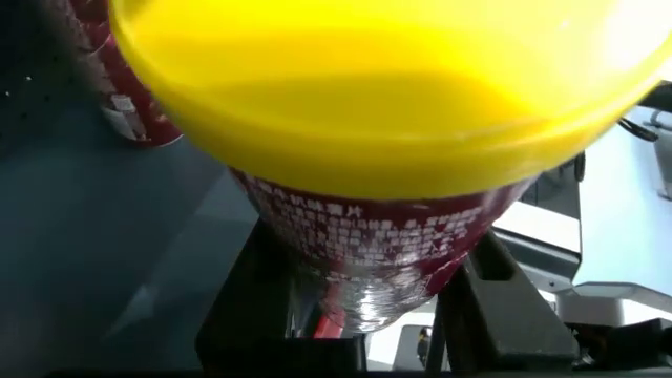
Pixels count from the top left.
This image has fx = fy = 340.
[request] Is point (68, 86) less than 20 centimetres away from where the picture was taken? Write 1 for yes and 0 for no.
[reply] 0
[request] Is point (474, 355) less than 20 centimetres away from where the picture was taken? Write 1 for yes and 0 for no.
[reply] 1
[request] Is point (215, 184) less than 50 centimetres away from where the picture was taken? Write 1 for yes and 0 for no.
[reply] 1
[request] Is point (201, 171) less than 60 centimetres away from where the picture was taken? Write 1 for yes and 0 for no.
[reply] 1
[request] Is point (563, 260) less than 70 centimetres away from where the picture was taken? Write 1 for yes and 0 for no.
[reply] 1
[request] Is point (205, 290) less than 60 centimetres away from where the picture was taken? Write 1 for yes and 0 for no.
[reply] 1
